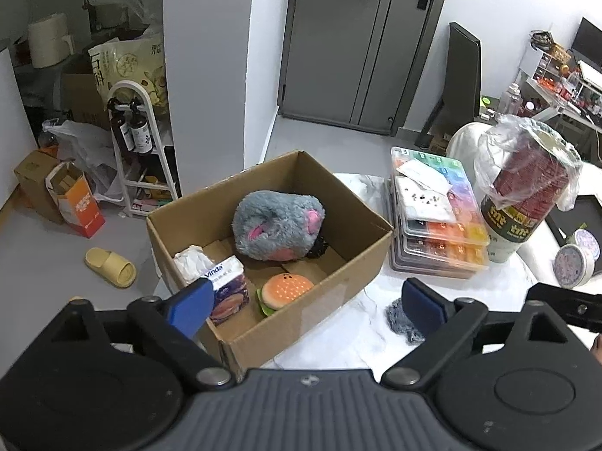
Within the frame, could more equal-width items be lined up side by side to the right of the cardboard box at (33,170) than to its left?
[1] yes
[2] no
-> 1
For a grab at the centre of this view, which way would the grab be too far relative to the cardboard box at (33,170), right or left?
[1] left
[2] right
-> 2
